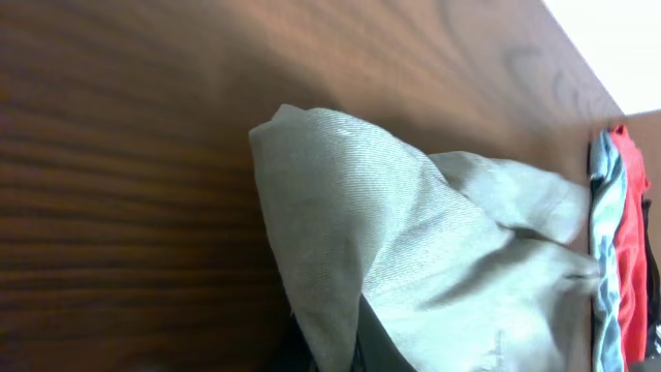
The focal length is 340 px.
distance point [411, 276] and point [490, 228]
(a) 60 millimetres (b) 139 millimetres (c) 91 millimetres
c
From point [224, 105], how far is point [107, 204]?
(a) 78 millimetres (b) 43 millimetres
b
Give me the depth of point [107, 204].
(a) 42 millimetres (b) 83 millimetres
b
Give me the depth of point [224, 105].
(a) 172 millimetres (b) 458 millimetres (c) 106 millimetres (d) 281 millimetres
c
